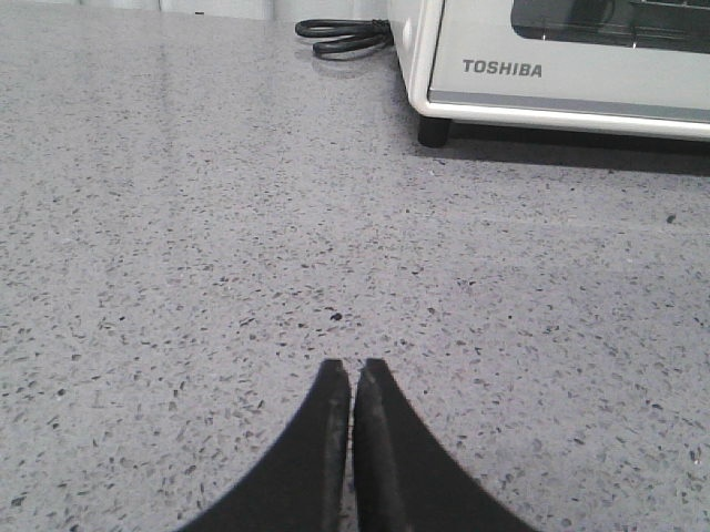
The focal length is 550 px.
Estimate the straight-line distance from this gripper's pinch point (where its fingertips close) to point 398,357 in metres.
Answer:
0.069

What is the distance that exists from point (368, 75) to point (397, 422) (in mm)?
376

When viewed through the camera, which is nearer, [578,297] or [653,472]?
[653,472]

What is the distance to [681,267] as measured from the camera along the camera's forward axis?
236mm

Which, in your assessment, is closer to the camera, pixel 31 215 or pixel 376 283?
pixel 376 283

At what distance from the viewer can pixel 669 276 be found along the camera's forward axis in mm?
229

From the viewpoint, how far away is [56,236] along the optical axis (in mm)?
226

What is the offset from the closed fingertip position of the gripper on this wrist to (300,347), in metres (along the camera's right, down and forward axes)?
(-0.018, 0.002, 0.068)

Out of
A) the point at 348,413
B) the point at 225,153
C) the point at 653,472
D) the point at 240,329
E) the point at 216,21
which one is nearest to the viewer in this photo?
the point at 348,413

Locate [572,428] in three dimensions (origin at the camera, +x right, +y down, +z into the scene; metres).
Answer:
(0.065, 0.055, 0.165)

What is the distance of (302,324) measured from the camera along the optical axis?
193mm

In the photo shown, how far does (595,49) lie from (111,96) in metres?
0.286

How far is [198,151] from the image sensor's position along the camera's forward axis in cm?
29.8

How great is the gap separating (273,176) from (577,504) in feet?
0.648

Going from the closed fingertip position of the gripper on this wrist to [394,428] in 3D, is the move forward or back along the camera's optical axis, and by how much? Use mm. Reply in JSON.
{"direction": "back", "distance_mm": 32}

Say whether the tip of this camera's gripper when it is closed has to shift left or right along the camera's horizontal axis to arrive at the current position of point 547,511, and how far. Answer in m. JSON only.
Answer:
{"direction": "right", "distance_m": 0.050}

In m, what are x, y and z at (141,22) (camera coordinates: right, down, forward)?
(-0.194, -0.201, 0.501)

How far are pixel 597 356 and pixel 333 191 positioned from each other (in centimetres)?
14.1

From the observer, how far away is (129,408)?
161 millimetres

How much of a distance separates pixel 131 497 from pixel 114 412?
0.091 ft

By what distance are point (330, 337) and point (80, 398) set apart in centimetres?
7.8

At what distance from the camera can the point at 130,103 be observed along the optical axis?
0.346 meters

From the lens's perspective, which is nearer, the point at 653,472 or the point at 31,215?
the point at 653,472

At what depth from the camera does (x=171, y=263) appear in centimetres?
21.7

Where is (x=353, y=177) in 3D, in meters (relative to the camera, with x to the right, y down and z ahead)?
(-0.001, -0.035, 0.285)

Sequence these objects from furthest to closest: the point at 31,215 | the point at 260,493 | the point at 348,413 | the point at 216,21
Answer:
1. the point at 216,21
2. the point at 31,215
3. the point at 348,413
4. the point at 260,493

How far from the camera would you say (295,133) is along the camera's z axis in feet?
1.077
